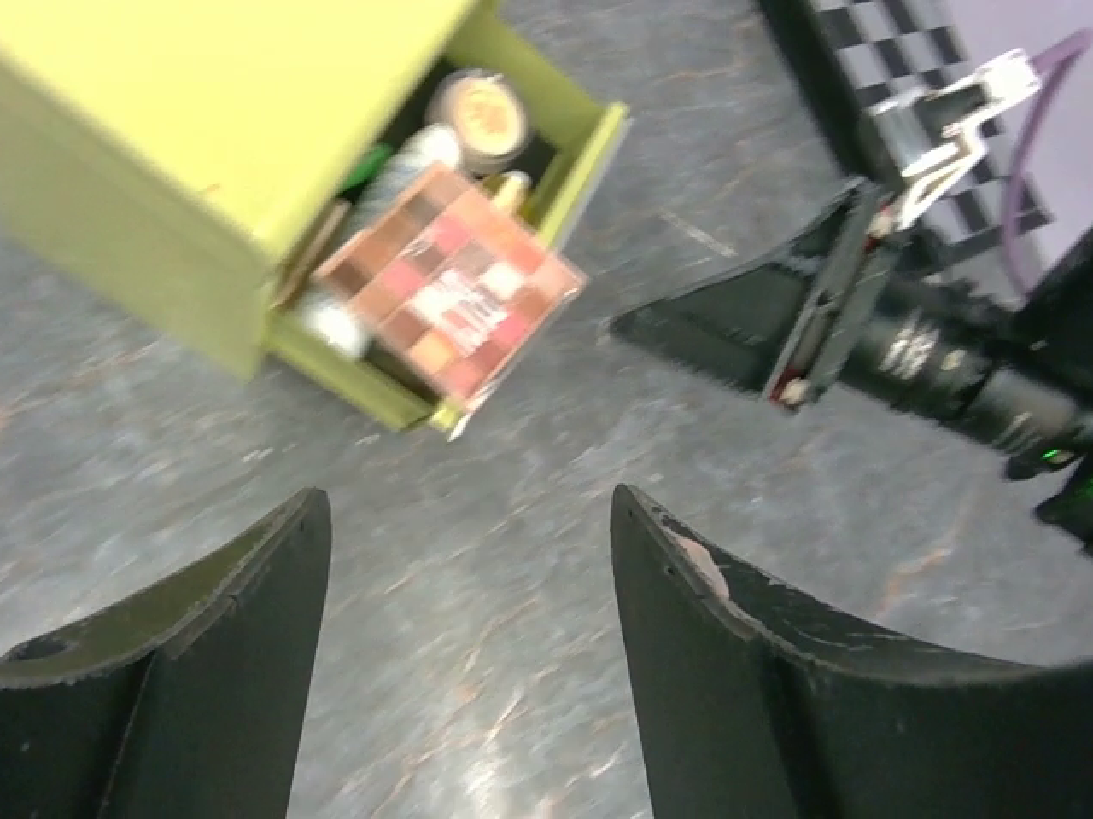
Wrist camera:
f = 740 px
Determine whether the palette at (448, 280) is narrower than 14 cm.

yep

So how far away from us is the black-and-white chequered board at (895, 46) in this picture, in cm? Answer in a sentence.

In this image, the depth of the black-and-white chequered board at (895, 46) is roughly 60.7 cm.

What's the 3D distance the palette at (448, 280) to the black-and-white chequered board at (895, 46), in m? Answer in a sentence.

Measured in 3D, the distance from the palette at (448, 280) to the black-and-white chequered board at (895, 46) is 0.485 m.

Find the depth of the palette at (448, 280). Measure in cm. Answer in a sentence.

Relative to the camera, the palette at (448, 280) sits at a depth of 38.6 cm.

